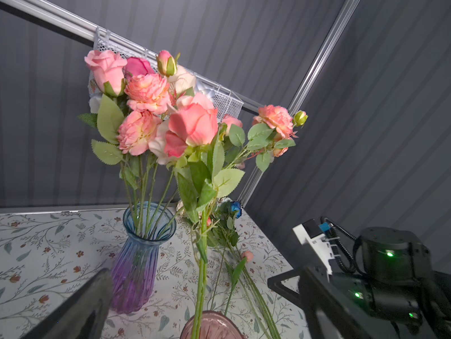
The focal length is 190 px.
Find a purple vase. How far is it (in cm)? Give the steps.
Position in the image: (135, 267)
Edges: (130, 312), (153, 203)
Span in the image = sqrt((153 - 130)^2 + (312 - 203)^2) = 111 px
True span ≈ 22.4 cm
Distance = focal length * true span / span in the image = 190 * 22.4 / 111 = 38.3 cm
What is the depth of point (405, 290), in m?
0.269
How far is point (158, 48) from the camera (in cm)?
49.9
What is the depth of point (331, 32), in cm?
74.5
